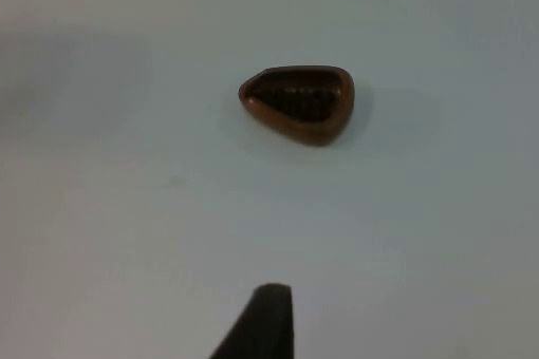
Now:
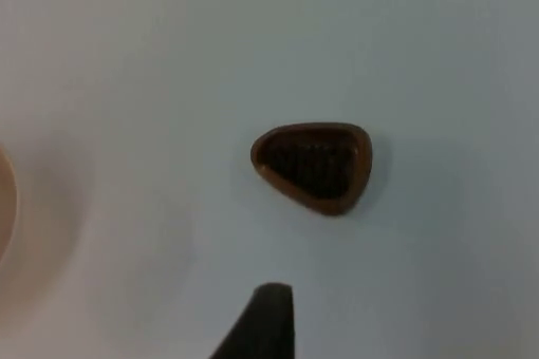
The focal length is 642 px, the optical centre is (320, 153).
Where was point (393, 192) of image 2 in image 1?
[375, 128]
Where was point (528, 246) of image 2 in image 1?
[504, 170]
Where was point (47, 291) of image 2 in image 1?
[28, 208]
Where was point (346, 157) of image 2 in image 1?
[330, 96]
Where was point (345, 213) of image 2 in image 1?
[328, 144]
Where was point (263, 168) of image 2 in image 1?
[250, 101]
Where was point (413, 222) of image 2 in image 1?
[394, 151]
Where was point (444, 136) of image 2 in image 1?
[423, 85]
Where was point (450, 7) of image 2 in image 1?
out of view
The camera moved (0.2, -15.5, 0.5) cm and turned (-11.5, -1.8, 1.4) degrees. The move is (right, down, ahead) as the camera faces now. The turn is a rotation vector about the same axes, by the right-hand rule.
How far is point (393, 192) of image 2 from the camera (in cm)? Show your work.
Same point in image 1: (375, 128)
Lens distortion: small
Without the rotation = (375, 128) rotated by (11.5, 1.8, -1.4) degrees = (395, -6)
Parallax in y = -6 - 192 = -198 px
Pixels from centre = -6 - 153 = -159 px
Depth = (focal length * move down - pixels from centre * move ahead) / parallax = (642 * (-15.5) - (-159) * 0.5) / (-198) = (-9951 - (-79.5)) / (-198) = -9871.5 / (-198) = 49.9 cm
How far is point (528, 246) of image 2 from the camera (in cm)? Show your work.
Same point in image 1: (504, 170)
Lens distortion: small
Without the rotation = (504, 170) rotated by (11.5, 1.8, -1.4) degrees = (528, 35)
Parallax in y = 35 - 246 = -211 px
Pixels from centre = 35 - 153 = -118 px
Depth = (focal length * move down - pixels from centre * move ahead) / parallax = (642 * (-15.5) - (-118) * 0.5) / (-211) = (-9951 - (-59)) / (-211) = -9892 / (-211) = 46.9 cm
